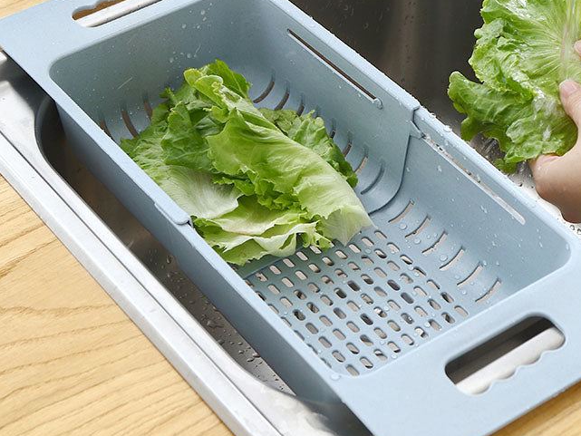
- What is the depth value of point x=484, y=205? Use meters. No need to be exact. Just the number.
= 1.00
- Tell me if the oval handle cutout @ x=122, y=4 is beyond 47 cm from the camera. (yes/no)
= yes
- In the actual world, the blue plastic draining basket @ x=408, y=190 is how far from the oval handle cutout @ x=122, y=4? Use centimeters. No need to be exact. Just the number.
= 25
